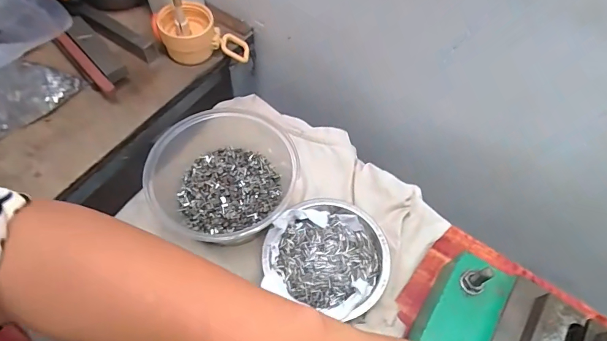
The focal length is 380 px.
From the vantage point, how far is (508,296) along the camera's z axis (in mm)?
331

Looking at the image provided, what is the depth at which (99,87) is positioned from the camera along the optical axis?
431 millimetres

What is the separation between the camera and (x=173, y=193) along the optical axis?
1.350ft

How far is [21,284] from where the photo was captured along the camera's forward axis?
0.193m

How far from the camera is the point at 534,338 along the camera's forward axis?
29.5 cm

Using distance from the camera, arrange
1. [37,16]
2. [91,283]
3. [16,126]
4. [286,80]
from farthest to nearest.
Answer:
1. [286,80]
2. [16,126]
3. [37,16]
4. [91,283]

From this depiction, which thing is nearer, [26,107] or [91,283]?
[91,283]

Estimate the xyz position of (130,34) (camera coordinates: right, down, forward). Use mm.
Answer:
(-211, -166, 467)

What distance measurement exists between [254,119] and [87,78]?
0.205 m

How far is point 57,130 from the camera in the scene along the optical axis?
16.57 inches

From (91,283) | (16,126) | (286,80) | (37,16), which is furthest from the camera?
(286,80)

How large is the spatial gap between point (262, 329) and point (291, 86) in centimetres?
49.4

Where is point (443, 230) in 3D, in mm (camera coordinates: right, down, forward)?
(155, 66, 424)

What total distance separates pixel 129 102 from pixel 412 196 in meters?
0.346

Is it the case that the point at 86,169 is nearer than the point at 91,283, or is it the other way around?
the point at 91,283

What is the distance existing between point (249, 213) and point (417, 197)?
0.189m

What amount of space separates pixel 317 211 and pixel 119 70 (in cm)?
27.9

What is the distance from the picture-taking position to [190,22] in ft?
1.540

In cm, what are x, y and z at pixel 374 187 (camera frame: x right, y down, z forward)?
(8.1, 2.0, 43.5)

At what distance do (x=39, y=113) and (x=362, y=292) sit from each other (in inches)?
15.46

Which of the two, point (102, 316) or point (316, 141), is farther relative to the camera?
point (316, 141)

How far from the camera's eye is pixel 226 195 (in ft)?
1.271

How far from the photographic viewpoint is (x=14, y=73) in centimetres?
41.9
